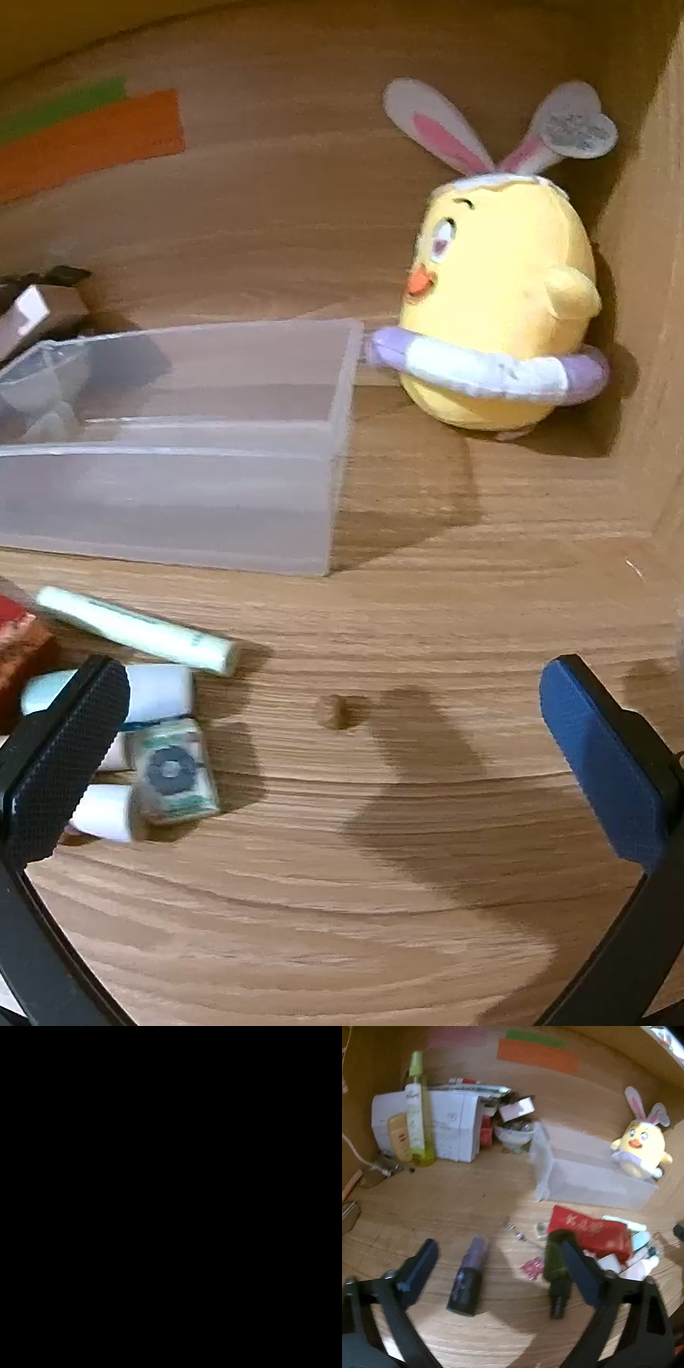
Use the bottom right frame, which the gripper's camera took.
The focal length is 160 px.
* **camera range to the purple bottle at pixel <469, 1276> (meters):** 0.128
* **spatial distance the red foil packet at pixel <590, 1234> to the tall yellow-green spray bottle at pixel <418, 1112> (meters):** 0.317
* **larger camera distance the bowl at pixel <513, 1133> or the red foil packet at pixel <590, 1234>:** bowl
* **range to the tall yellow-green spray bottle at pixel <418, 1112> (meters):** 0.205
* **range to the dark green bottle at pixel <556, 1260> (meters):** 0.143
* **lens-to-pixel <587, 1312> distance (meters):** 0.133
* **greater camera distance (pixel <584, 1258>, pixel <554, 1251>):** pixel <554, 1251>
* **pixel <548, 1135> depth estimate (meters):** 0.331
